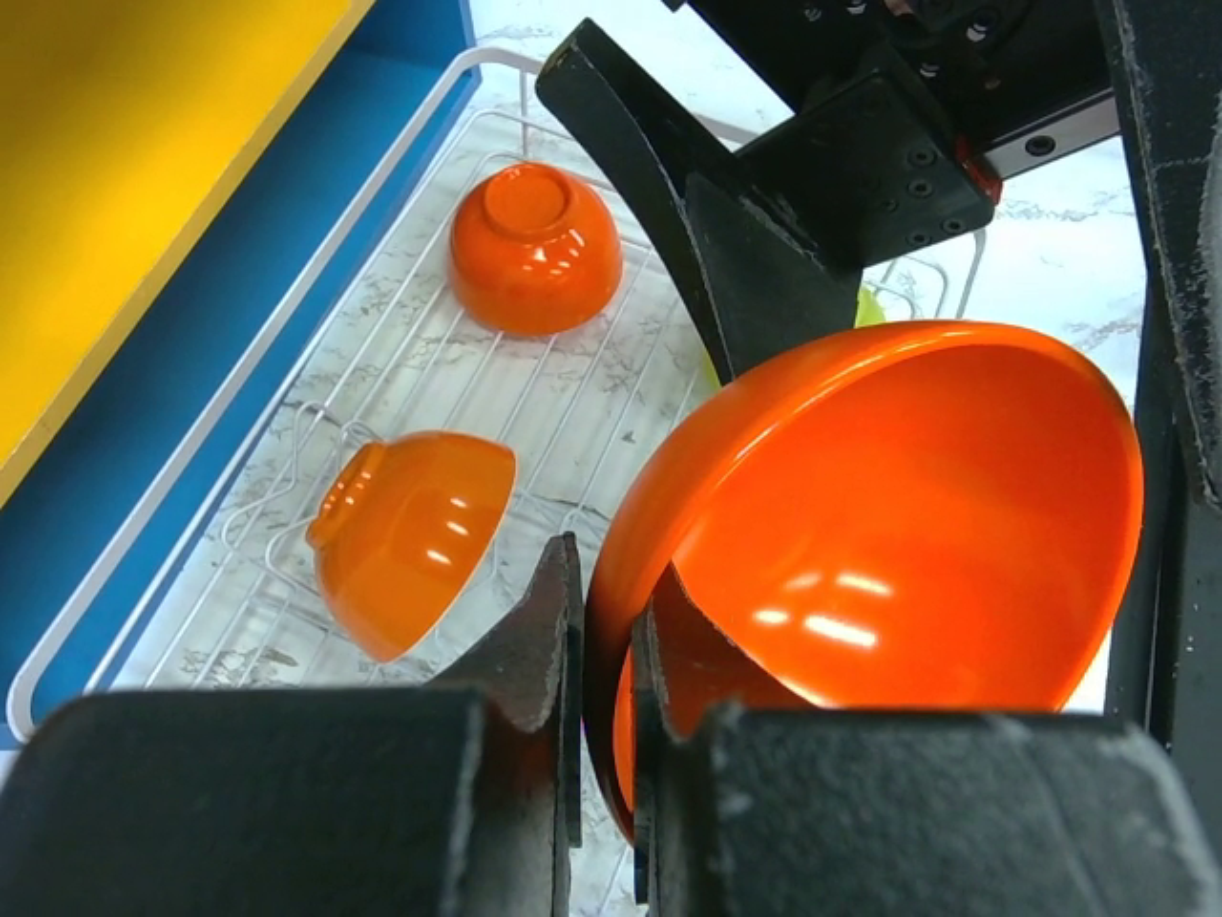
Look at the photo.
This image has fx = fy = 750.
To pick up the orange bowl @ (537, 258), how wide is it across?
9.9 cm

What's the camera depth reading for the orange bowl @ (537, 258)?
42.3 cm

